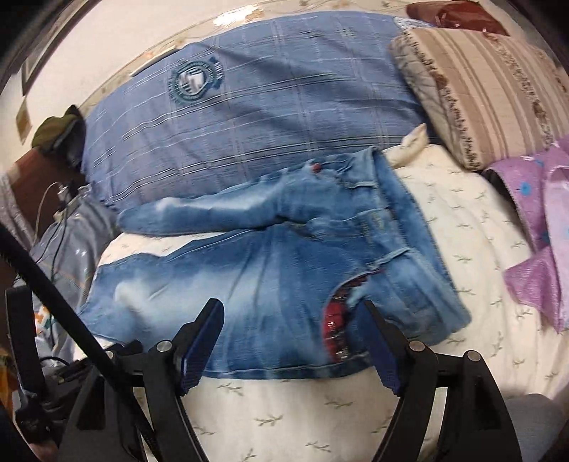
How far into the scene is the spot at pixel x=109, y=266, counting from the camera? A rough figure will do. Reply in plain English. Approximately 34 cm.
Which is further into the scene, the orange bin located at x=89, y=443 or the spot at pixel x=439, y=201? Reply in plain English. I'd need a view that shows the orange bin, and this one doesn't.
